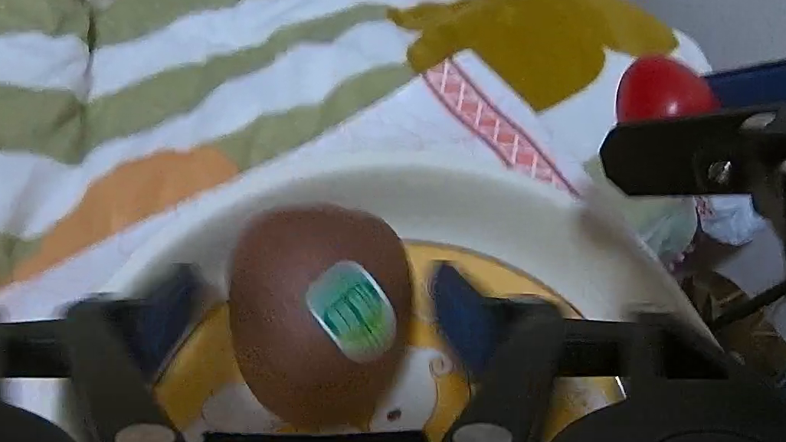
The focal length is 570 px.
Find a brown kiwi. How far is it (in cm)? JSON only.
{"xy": [296, 362], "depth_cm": 13.5}
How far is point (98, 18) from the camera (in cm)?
55.9
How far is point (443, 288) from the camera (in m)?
0.132
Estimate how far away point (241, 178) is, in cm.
17.9
